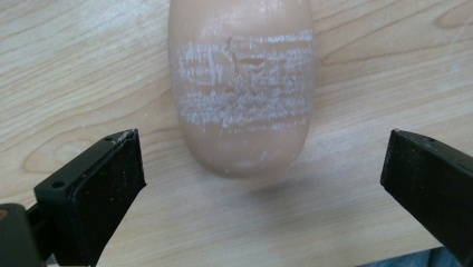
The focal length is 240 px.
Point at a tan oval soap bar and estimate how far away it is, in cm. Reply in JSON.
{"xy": [242, 55], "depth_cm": 8.5}
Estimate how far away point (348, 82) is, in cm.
11.4
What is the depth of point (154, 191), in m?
0.14
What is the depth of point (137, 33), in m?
0.11
